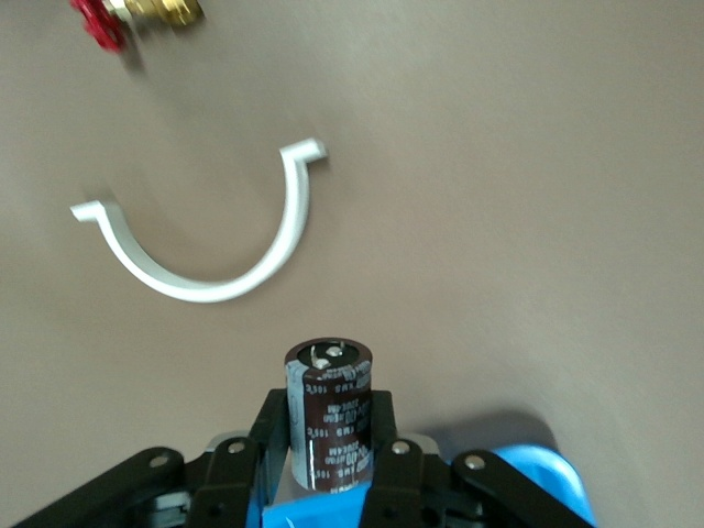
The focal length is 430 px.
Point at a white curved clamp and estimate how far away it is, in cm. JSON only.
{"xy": [209, 287], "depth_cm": 32.6}
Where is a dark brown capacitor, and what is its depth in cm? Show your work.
Pixel: (329, 384)
Opposite edges: (328, 338), (328, 492)
Size in the image = 492 - 338 = 154 px
Actual size ≈ 5.2 cm
Distance from the camera = focal length · actual size / size in the image = 430 · 5.2 / 154 = 14.5 cm
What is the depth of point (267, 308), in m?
0.339
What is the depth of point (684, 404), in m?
0.304
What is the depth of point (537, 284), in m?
0.304
